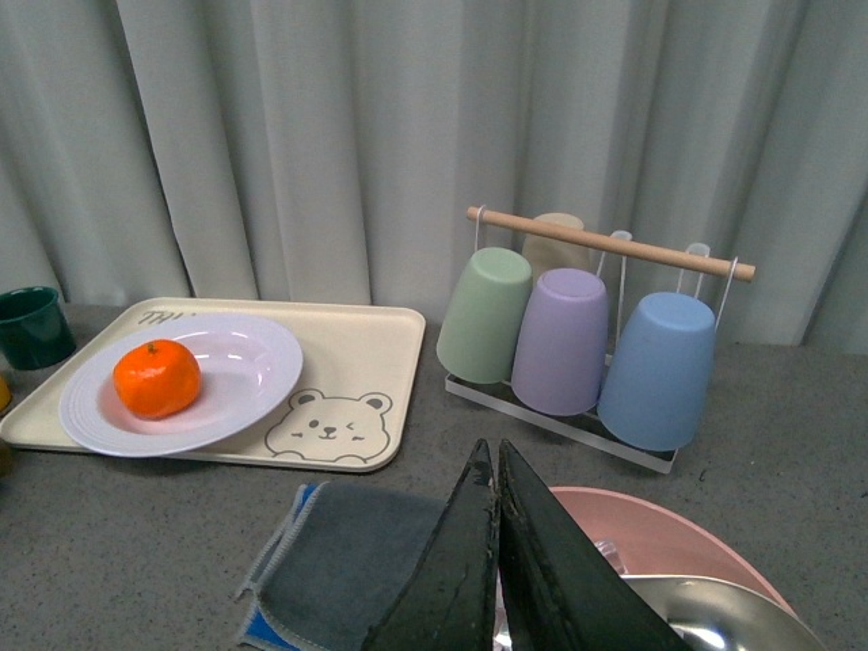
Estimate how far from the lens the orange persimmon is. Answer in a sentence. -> It's about 19.7 inches away.
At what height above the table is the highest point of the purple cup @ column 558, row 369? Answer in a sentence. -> It reaches 6.5 inches.
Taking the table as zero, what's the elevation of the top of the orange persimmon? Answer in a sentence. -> Its top is 2.7 inches up.
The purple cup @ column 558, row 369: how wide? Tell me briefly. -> Best guess: 2.7 inches.
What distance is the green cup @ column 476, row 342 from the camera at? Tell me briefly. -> Approximately 18.5 inches.
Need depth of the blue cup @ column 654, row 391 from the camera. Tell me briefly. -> Depth: 15.5 inches.
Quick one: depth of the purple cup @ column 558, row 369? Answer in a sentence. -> Its depth is about 16.9 inches.
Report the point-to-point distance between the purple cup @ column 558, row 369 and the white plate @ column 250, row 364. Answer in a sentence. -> They're about 13.7 inches apart.
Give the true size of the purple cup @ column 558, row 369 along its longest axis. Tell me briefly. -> Probably 4.7 inches.
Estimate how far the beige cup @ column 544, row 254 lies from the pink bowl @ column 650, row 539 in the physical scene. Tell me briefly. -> About 11.4 inches apart.
